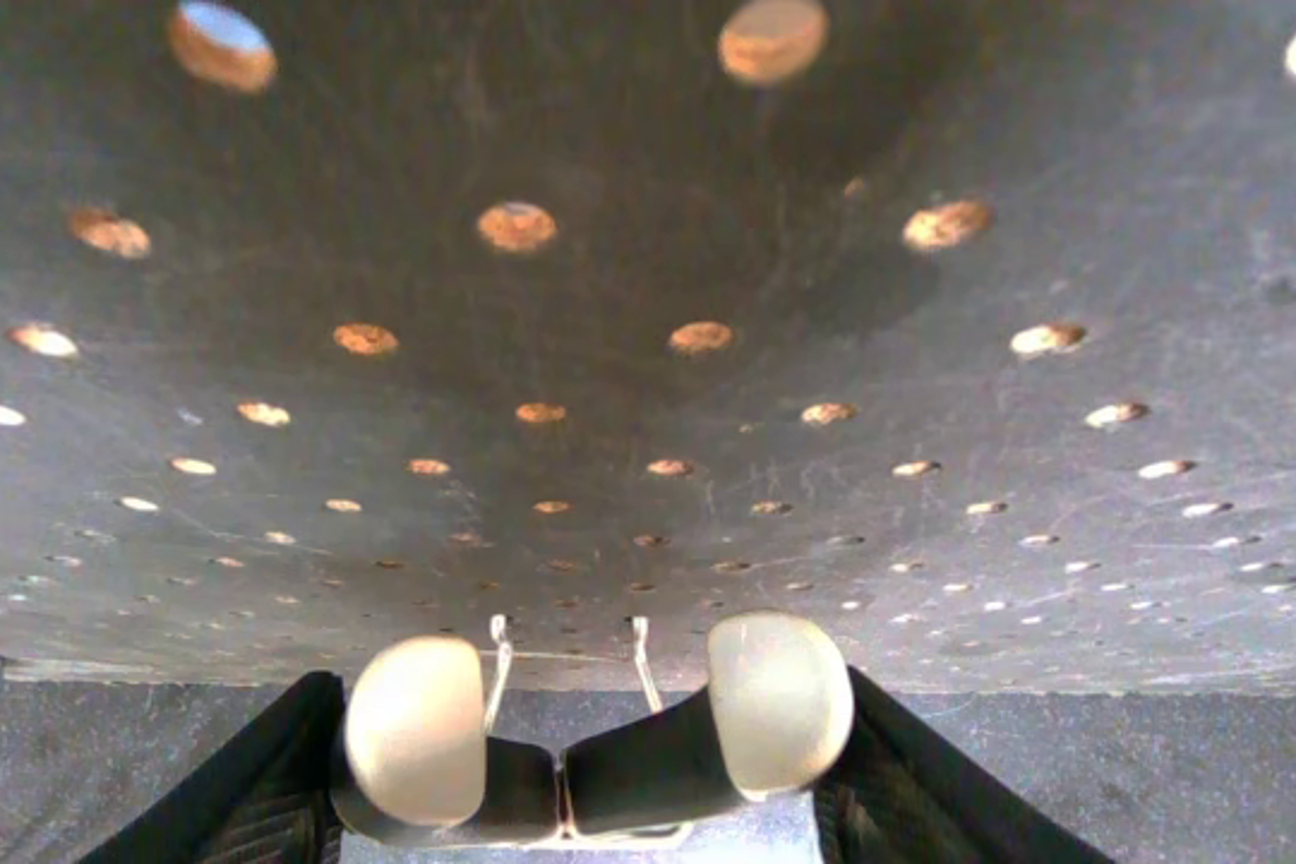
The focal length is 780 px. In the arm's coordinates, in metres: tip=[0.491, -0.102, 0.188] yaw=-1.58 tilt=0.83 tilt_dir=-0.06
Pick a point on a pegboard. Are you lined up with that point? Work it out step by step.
Pegboard: at (375, 322)
Spot straight below the gripper: (559, 726)
Offset right in the image ≈ -0.015 m
Offset up in the image ≈ 0.026 m
Image right, in the arm's axes = (cos(yaw), sin(yaw)) = (cos(-1.58), sin(-1.58)) = (-0.009, -1.000)
Image up, in the arm's axes = (-sin(yaw), cos(yaw)) = (1.000, -0.009)
Move = offset right × image right + offset up × image up = -0.015 × (-0.009, -1.000) + 0.026 × (1.000, -0.009) = (0.026, 0.015) m
Goal = tip + move = (0.491, -0.102) + (0.026, 0.015) = (0.517, -0.087) m
Distance to move = √(0.026² + 0.015²) = 0.030 m
Lined up (within 0.02 m)? 0.030 ≥ 0.02, so no
